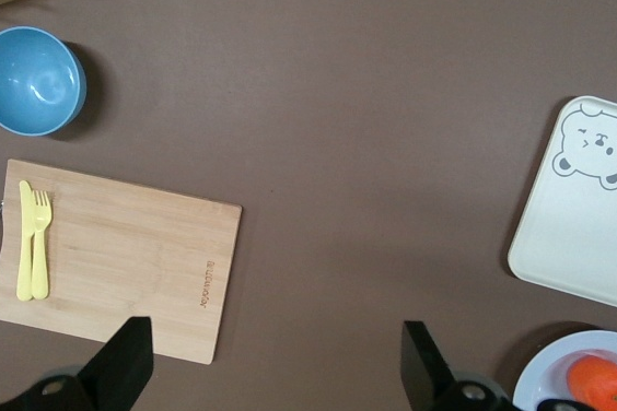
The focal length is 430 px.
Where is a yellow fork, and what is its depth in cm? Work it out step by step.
Pixel: (42, 211)
Opposite edges: (40, 299), (43, 191)
Apparent size = √((43 − 40)² + (299 − 191)²) = 108 px
True size ≈ 15.5 cm
Distance from the camera = focal length × true size ÷ apparent size = 430 × 15.5 ÷ 108 = 61.7 cm
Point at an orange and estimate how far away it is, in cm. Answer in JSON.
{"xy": [598, 384], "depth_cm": 56.9}
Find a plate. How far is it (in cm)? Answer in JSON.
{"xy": [543, 378], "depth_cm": 60.7}
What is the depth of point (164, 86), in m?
0.582
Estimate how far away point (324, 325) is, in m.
0.619
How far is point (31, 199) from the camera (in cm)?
58.8
